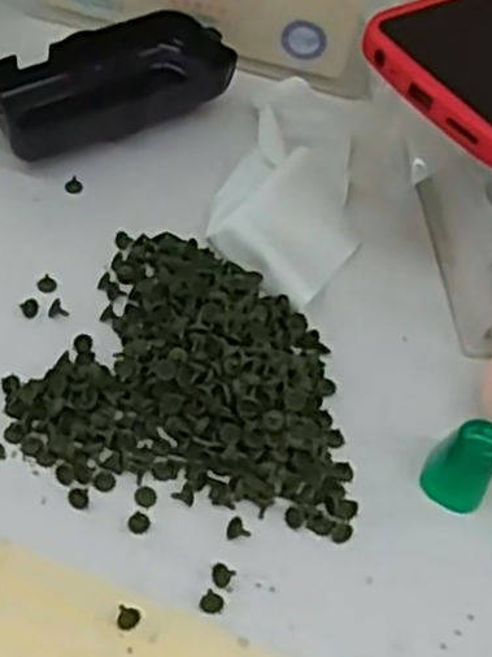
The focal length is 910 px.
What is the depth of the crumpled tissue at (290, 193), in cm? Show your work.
Edges: (298, 77), (298, 308)
True size ≈ 9.6 cm
Apparent size = 308 − 77 = 231 px
Depth = focal length × true size ÷ apparent size = 910 × 9.6 ÷ 231 = 37.8 cm
